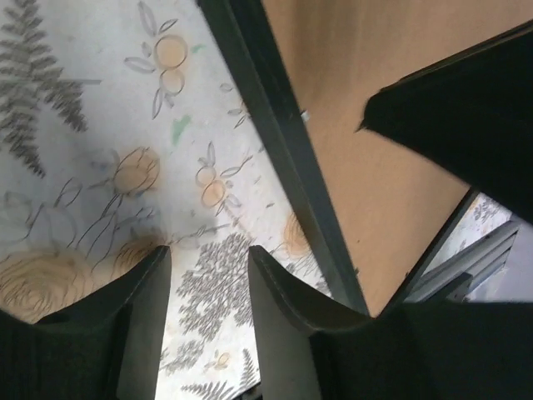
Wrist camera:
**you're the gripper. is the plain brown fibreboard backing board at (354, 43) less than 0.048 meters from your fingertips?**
Nope

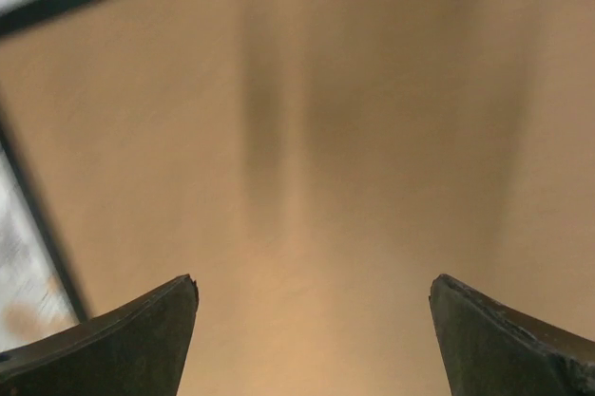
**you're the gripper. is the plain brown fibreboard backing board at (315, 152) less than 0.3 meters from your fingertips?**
Yep

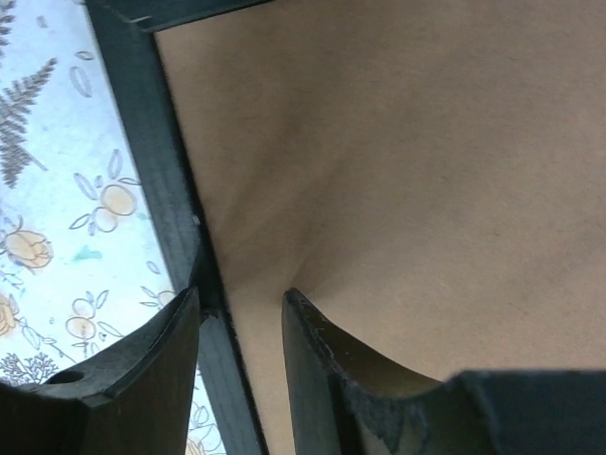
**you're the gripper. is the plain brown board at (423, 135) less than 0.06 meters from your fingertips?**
Nope

